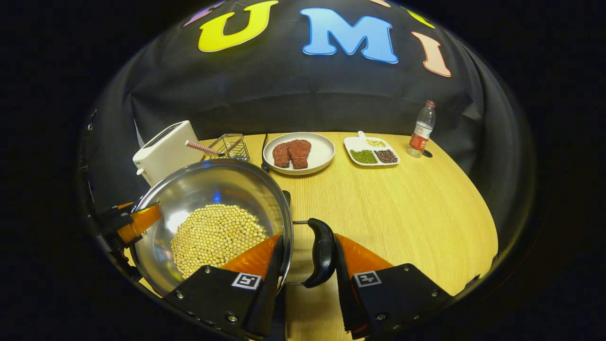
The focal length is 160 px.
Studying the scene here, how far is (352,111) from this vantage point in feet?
1.571

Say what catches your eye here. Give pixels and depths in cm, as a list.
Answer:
- bottle (421, 130): 34.6 cm

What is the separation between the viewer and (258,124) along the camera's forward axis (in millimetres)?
542

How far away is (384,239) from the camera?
0.734 ft

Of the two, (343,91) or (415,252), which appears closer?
(415,252)

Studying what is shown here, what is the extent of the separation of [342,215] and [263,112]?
1.550 feet

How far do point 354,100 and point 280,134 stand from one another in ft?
1.025

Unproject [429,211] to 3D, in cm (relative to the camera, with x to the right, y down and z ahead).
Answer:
(28.5, 9.6, 24.8)

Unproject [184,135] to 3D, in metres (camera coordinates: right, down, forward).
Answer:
(-0.355, -0.131, 0.334)

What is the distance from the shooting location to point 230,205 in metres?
0.213

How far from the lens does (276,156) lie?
40.1 centimetres

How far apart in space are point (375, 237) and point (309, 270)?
0.132 metres

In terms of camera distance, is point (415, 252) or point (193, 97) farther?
point (193, 97)

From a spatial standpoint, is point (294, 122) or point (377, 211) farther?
point (294, 122)

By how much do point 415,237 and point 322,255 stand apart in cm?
24.5

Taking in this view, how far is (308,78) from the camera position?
0.403m

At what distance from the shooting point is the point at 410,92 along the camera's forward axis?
1.248ft

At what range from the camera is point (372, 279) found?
0.054m
